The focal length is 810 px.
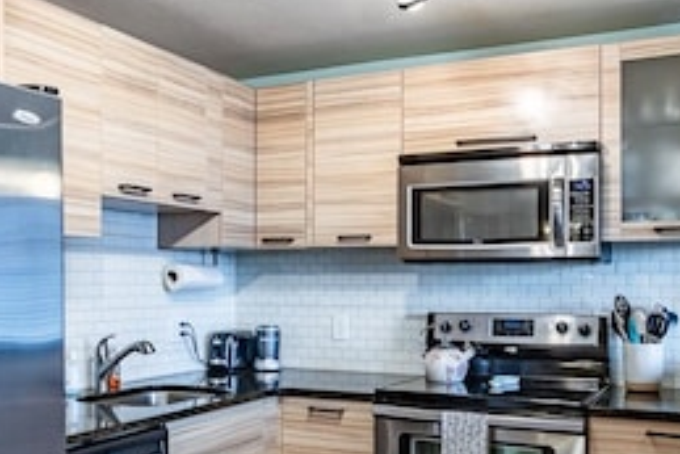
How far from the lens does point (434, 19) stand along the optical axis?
10.8 ft

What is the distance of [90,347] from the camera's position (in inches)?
125

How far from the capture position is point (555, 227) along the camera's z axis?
3.10 meters

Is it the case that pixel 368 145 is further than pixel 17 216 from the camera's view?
Yes

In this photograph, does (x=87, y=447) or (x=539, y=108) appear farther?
(x=539, y=108)

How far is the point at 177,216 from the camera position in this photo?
11.7 feet

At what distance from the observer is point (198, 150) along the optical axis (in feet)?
10.9

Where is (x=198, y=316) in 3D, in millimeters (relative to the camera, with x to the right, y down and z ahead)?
(-680, 432, 3839)

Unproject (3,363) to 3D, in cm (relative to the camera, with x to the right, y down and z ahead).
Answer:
(-73, 30, 173)

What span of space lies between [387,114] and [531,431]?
146 cm

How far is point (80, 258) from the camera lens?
10.3 feet

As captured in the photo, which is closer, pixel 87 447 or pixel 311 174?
pixel 87 447

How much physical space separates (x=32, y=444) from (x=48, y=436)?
0.17ft

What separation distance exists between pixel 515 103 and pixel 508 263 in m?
0.70

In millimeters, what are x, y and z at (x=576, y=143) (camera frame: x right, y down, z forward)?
(893, -310, 3150)

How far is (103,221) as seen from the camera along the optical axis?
3.30 metres

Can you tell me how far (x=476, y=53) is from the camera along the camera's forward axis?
12.3ft

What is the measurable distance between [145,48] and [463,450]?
1.88 metres

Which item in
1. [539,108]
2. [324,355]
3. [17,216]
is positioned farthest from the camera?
[324,355]

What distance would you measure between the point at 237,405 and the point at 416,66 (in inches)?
66.5

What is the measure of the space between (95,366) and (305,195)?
1.16 meters

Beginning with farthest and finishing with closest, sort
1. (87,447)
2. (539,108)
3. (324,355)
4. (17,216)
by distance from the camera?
(324,355)
(539,108)
(87,447)
(17,216)

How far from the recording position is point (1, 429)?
1.72 meters
